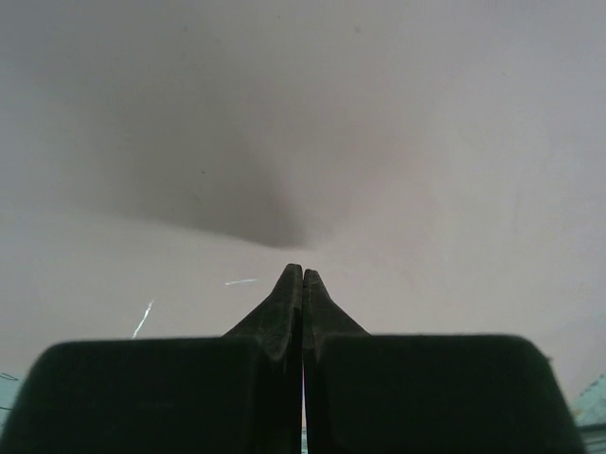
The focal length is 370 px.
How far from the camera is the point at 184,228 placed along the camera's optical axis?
0.144 m

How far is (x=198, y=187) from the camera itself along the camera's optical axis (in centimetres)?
13.7

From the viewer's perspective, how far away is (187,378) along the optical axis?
0.104 feet

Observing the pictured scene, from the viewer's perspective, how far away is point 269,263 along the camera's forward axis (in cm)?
16.8

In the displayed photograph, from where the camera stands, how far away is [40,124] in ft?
0.362

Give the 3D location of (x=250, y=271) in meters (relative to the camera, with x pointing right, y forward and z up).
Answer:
(-0.022, 0.166, -0.020)

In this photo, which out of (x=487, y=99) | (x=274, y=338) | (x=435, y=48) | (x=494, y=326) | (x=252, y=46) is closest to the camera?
(x=274, y=338)

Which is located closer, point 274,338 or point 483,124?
point 274,338

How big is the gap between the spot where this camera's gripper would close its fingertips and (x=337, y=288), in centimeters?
4.8

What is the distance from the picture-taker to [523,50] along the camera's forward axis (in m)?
0.151

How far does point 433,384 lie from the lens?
1.22 inches

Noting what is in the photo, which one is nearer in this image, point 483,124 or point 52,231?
point 52,231

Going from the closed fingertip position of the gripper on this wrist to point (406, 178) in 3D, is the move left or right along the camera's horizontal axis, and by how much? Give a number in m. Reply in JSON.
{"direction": "right", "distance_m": 0.047}

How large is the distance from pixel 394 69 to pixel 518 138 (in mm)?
81

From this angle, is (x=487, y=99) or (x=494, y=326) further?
(x=494, y=326)

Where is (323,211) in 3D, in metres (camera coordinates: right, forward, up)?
(0.010, 0.162, 0.007)

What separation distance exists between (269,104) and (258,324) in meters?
0.078

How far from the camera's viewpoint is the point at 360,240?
0.584 feet

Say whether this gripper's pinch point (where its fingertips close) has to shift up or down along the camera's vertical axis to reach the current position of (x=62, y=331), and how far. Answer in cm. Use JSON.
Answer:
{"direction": "down", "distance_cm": 2.4}

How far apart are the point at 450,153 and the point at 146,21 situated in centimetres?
13.1

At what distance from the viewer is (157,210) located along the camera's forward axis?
13.7 centimetres

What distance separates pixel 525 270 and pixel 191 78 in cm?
23.1

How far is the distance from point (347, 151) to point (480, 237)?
0.106 metres

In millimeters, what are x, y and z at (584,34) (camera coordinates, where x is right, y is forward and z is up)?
(121, 156, 82)

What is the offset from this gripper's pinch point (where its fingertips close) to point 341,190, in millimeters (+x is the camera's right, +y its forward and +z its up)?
(17, 10, 35)

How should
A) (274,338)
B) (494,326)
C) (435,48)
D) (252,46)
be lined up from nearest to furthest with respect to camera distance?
1. (274,338)
2. (252,46)
3. (435,48)
4. (494,326)

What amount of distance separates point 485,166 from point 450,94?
4.7 centimetres
